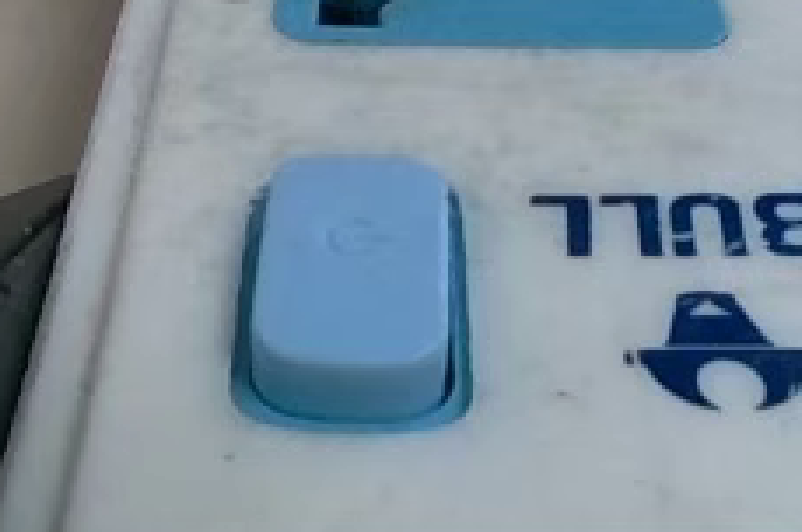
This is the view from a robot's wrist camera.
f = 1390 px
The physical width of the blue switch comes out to 1.1 centimetres.
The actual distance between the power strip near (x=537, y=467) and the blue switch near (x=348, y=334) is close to 1.2 centimetres.
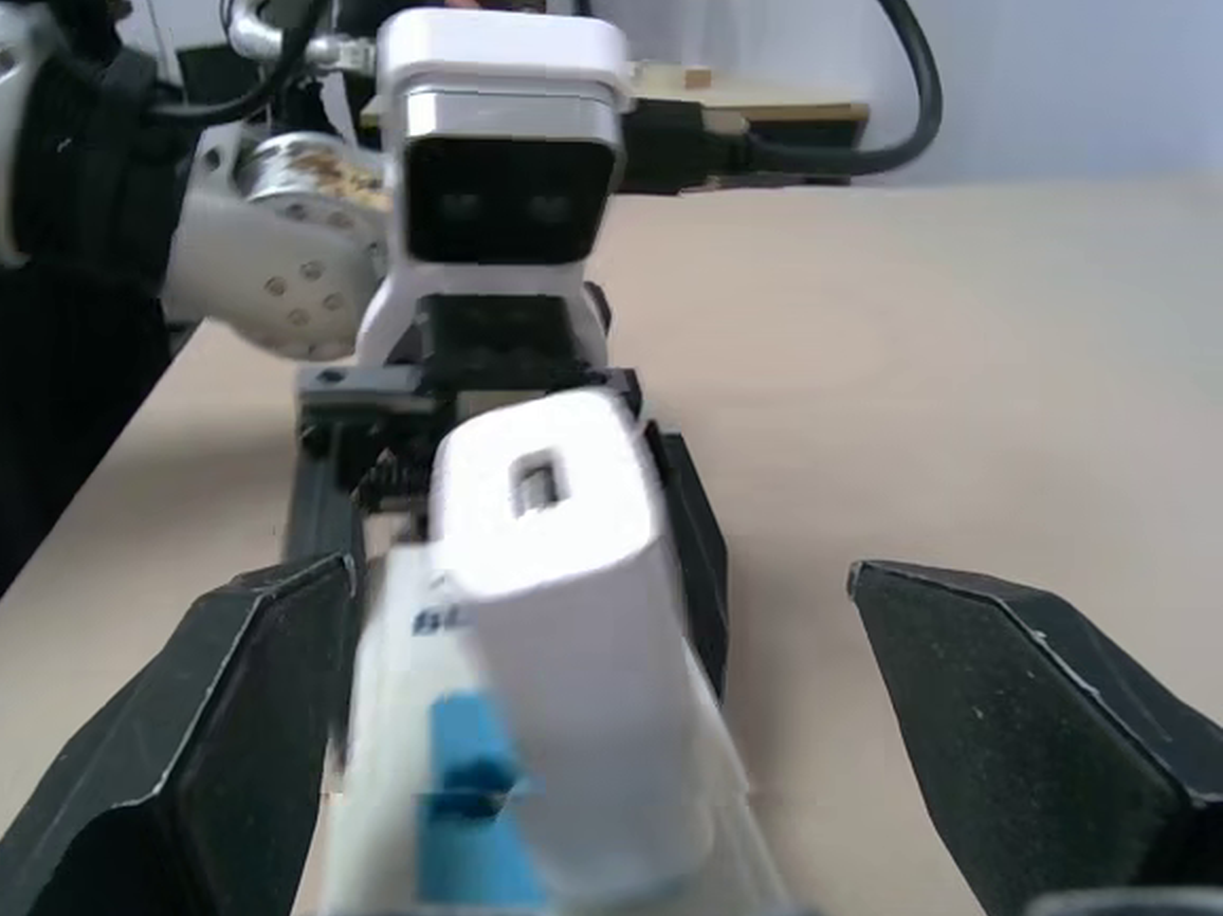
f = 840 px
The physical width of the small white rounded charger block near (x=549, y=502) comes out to 2.4 centimetres.
